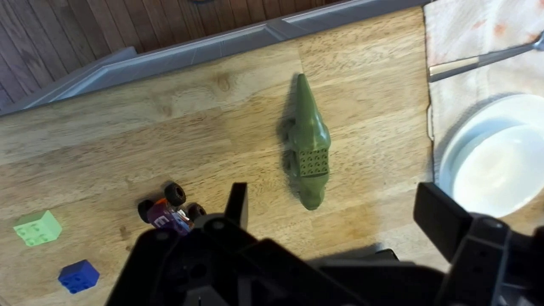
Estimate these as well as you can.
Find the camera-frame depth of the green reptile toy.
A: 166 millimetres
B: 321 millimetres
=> B
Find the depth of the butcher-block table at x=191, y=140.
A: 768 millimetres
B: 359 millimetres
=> B
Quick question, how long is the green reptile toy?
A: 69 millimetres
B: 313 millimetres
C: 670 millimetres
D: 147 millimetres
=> D
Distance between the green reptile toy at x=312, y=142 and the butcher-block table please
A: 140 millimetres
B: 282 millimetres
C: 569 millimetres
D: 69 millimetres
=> A
